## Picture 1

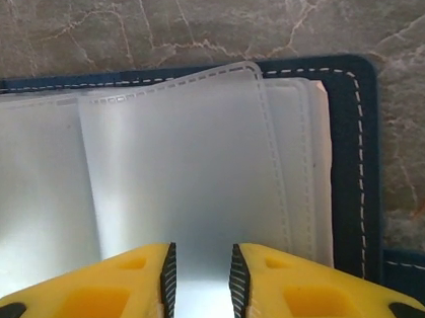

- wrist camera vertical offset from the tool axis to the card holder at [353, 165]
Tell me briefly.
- 2.7 cm up in the tool frame.
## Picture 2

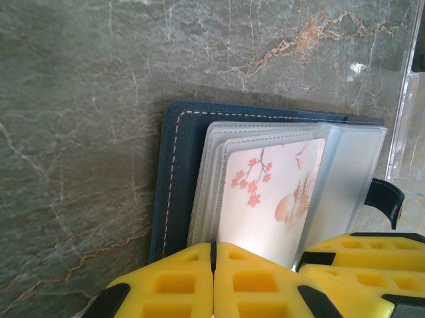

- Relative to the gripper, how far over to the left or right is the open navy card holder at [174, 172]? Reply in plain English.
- 1.2 cm left to line up with the open navy card holder at [174, 172].
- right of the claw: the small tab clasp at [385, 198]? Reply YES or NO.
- YES
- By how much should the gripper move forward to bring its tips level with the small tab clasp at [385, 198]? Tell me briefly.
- 7.7 cm forward.
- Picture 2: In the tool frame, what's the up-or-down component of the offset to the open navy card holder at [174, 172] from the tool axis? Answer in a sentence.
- Go 3.3 cm up.
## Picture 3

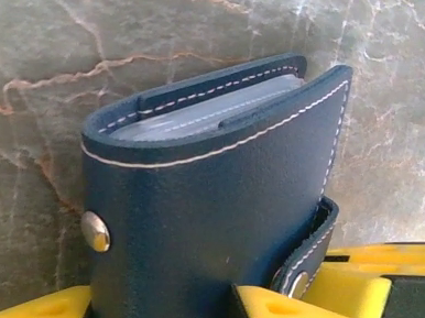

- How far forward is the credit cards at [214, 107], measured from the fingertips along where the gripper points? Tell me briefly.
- Something like 1.5 cm.
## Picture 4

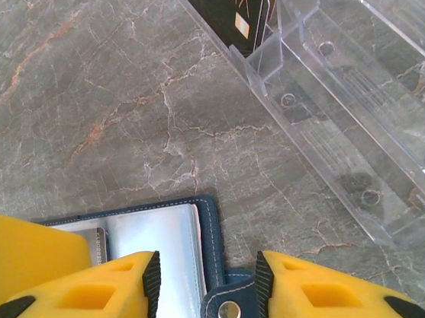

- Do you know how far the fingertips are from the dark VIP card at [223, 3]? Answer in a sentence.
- The gap is 12.0 cm.
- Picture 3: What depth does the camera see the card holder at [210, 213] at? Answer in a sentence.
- I'd say 7.3 cm.
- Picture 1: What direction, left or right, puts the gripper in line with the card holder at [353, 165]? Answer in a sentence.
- That's right.
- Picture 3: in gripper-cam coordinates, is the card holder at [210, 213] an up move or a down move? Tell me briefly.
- Needs to go up.
